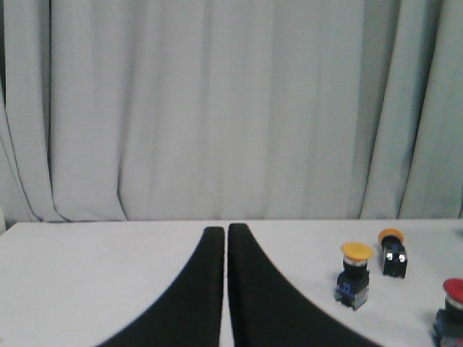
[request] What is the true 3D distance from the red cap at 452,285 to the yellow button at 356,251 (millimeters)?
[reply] About 105 millimeters apart.
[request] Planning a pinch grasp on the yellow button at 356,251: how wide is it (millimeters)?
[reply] Just about 37 millimeters.
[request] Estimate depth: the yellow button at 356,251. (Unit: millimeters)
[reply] That's 448 millimeters.
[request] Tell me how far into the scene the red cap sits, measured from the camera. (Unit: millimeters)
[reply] Somewhere near 383 millimeters.
